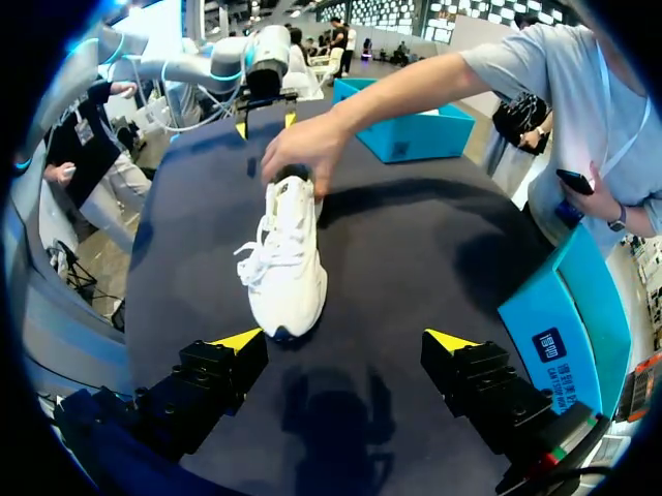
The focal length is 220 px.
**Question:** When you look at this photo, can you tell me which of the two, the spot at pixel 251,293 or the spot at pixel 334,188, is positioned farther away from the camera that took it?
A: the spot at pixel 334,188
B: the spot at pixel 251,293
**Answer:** A: the spot at pixel 334,188

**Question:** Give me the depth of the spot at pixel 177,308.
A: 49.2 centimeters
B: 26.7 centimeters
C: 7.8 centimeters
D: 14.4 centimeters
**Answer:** B: 26.7 centimeters

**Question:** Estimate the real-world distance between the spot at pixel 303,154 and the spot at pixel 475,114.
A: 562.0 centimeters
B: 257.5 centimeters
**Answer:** A: 562.0 centimeters

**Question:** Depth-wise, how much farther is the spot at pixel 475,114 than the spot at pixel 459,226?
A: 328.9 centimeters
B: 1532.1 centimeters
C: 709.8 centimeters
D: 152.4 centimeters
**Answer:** A: 328.9 centimeters

